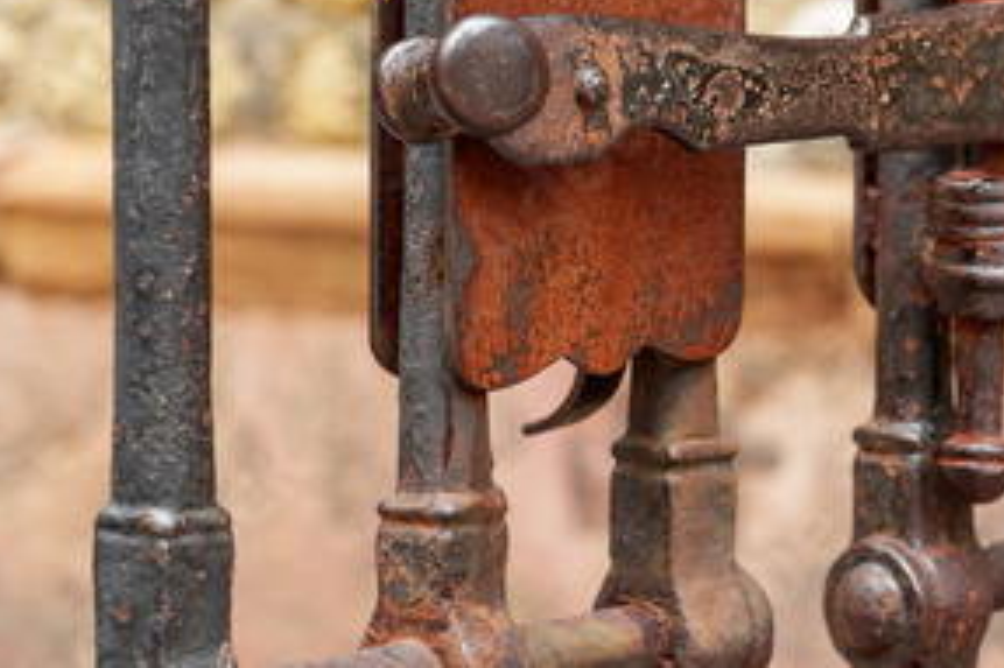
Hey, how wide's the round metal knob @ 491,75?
3.3 centimetres

